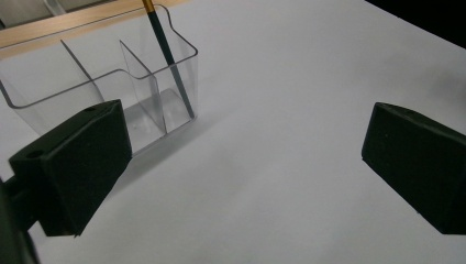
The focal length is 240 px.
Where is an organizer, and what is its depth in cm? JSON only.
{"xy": [96, 63], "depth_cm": 20.3}
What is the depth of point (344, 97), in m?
0.312
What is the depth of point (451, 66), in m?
0.380
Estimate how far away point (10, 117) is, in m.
0.243
